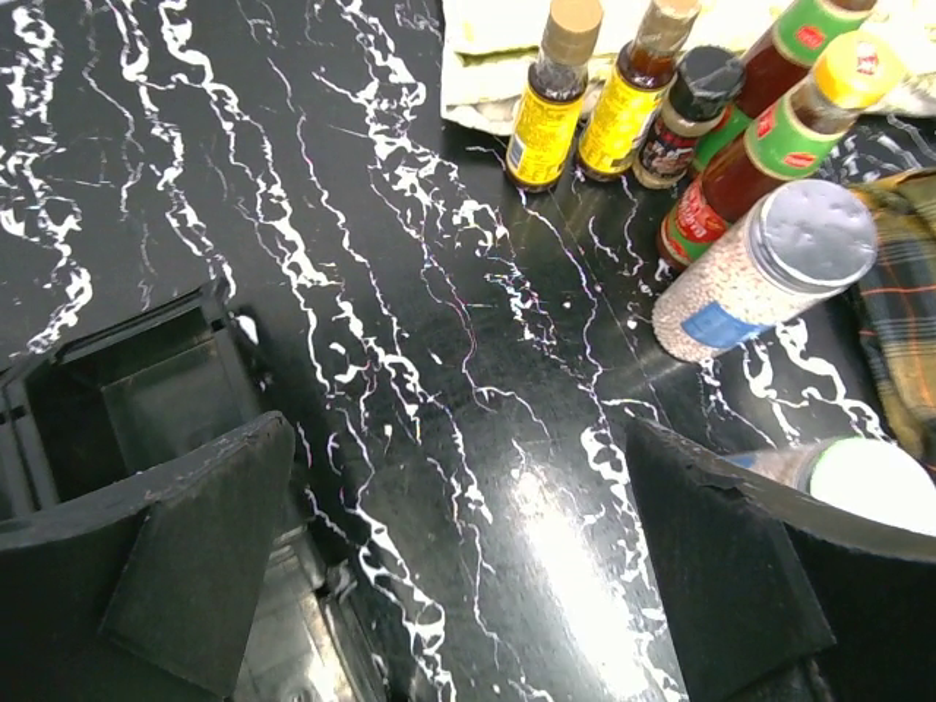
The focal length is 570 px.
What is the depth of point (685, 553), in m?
0.111
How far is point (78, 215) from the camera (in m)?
0.414
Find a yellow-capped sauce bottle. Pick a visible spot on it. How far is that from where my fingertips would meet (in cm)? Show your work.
Where the fingertips would meet: at (462, 430), depth: about 14.9 cm
Yellow-capped sauce bottle: at (557, 79), depth: about 32.2 cm
Forward = object depth - fingertip depth = 32.2 - 14.9 = 17.3 cm
Right of the fingertips: about 5.2 cm
Down from the fingertips: about -17.6 cm
Distance = sqrt(forward^2 + right^2 + down^2) = sqrt(17.3^2 + 5.2^2 + (-17.6)^2) = 25.2 cm
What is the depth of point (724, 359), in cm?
40.9
